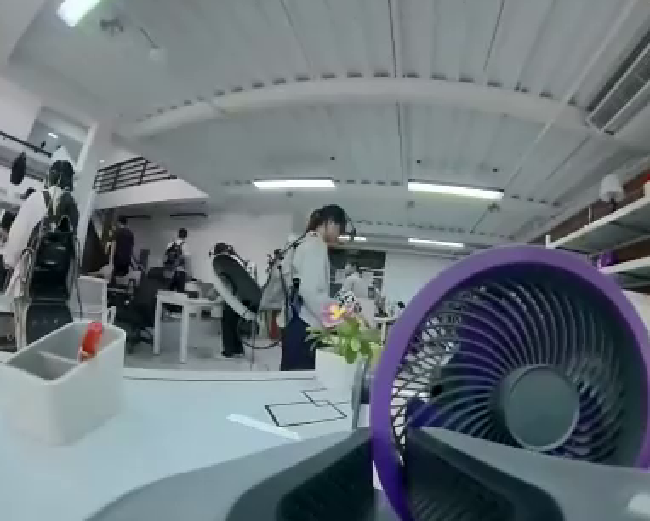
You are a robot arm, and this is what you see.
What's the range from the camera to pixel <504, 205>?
3.49 metres
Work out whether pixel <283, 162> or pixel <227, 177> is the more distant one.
Pixel <227, 177>
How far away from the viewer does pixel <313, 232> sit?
1.55 metres
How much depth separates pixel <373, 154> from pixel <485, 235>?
0.96 metres
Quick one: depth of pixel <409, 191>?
3.91 metres
